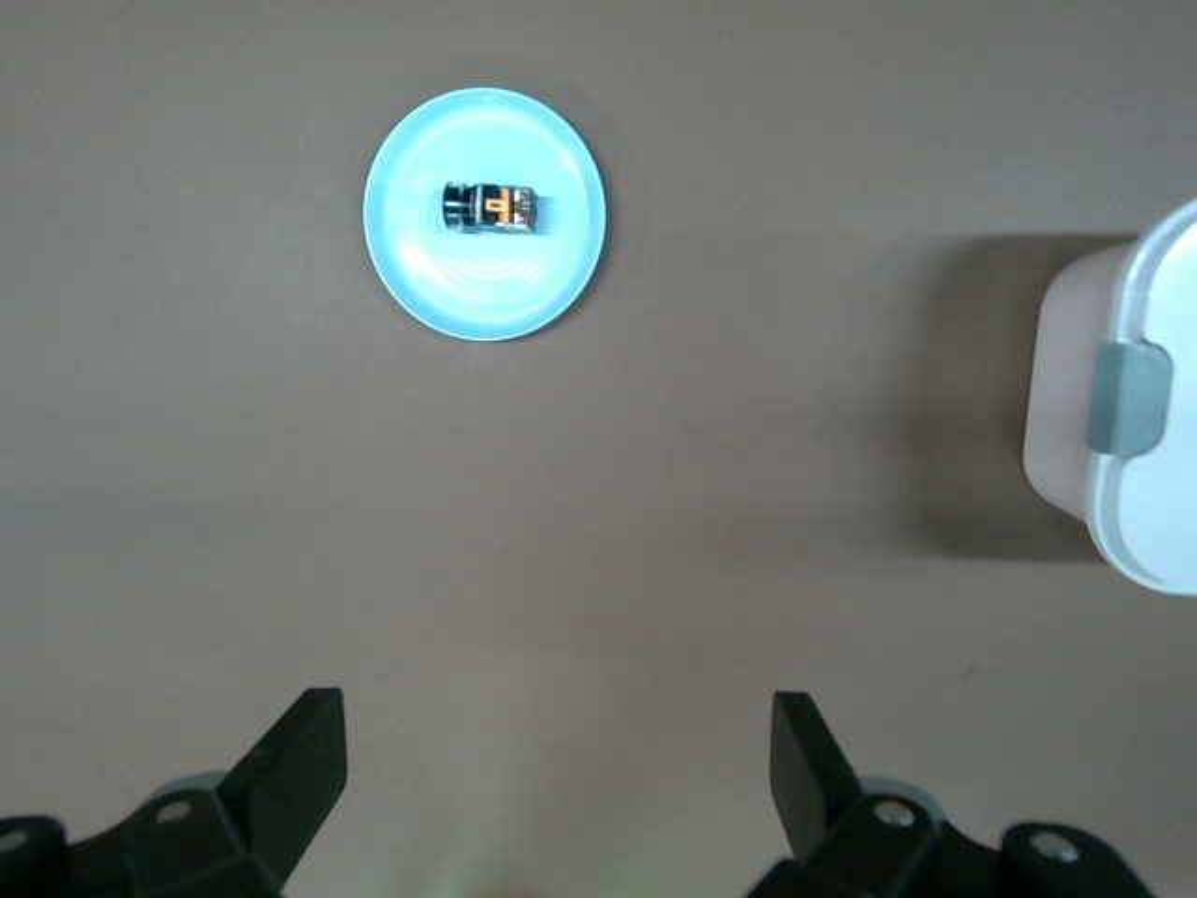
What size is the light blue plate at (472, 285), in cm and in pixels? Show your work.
Physical span ≈ 18.6 cm
Edges: (484, 88), (484, 339)
Apparent span = 339 − 88 = 251 px
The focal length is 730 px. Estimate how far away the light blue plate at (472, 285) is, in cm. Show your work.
Depth = focal length × physical span / apparent span = 730 × 18.6 / 251 = 54.1 cm
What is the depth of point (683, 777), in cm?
64.5
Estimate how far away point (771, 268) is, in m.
0.563
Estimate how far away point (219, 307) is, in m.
0.591
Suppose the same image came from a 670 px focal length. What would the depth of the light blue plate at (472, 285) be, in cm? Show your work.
Depth = focal length × physical span / apparent span = 670 × 18.6 / 251 = 49.6 cm
